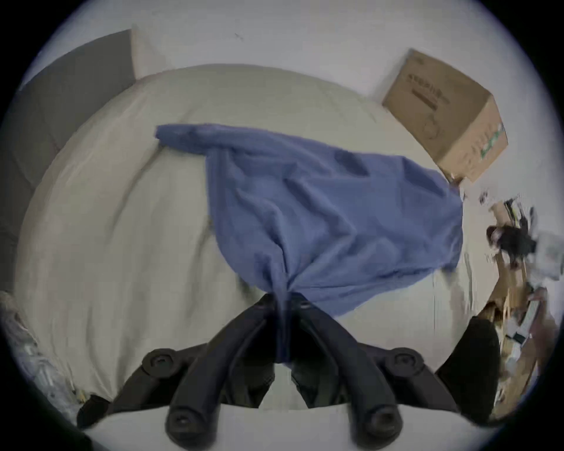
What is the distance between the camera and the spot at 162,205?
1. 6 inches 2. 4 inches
1
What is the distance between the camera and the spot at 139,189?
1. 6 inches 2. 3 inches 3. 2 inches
1
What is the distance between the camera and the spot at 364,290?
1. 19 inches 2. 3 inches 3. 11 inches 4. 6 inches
4
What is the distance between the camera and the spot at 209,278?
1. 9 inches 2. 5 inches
2
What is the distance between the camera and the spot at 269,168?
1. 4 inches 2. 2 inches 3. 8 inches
3
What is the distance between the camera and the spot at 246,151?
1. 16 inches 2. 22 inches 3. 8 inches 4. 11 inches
3
